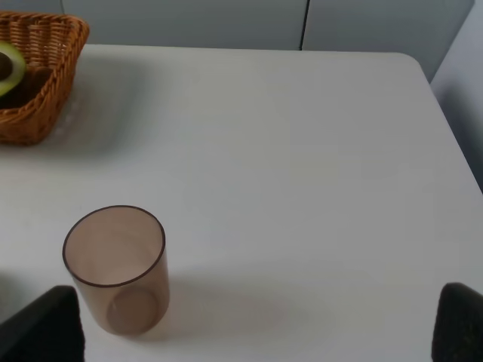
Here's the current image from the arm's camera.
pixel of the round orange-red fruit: Not visible
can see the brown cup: Yes
